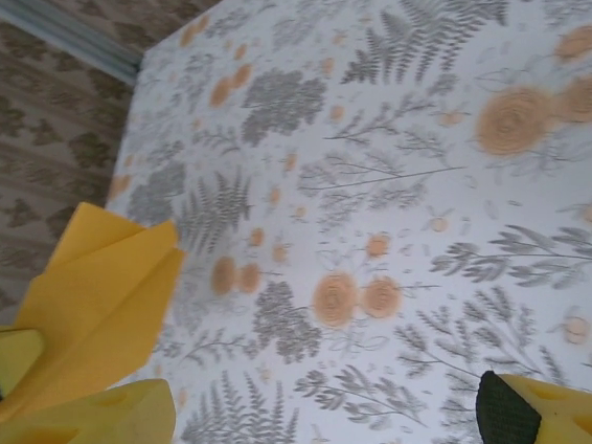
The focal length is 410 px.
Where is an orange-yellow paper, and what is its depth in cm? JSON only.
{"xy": [97, 302], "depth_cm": 28.7}
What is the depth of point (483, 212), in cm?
25.4
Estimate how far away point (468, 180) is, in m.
0.265
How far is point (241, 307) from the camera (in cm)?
38.4
